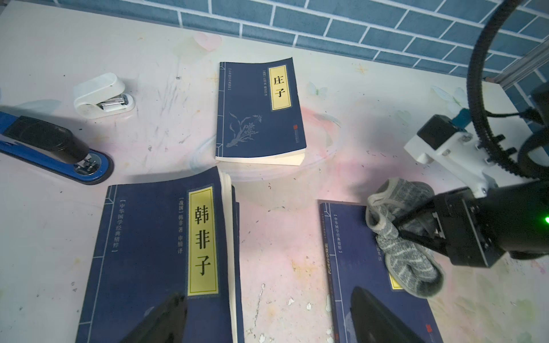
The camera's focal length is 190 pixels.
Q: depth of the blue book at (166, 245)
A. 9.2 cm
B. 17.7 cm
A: B.
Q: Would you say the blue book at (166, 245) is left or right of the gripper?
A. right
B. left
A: B.
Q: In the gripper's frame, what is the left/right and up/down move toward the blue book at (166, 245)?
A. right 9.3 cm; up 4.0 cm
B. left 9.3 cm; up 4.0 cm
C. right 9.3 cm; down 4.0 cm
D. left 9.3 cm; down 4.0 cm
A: D.
